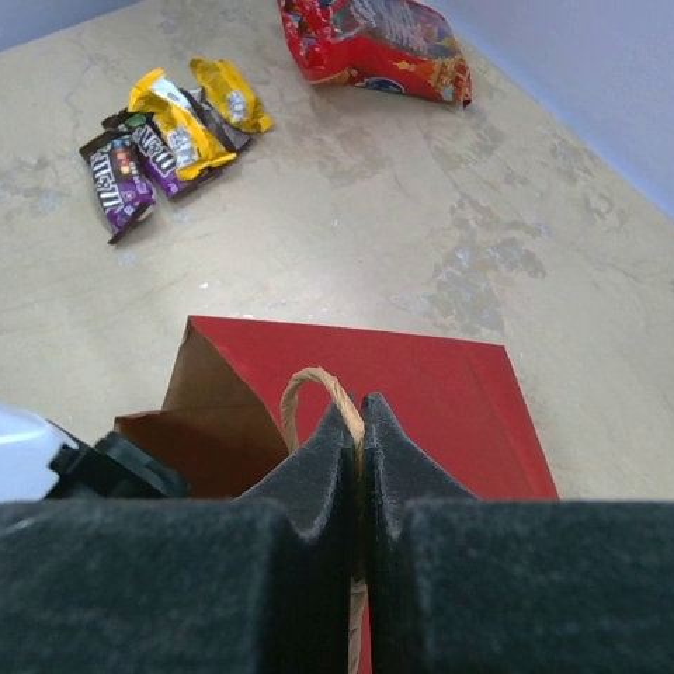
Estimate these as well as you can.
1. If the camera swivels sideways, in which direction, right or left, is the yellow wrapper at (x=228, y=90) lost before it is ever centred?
Right
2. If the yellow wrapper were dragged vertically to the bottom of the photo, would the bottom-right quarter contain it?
No
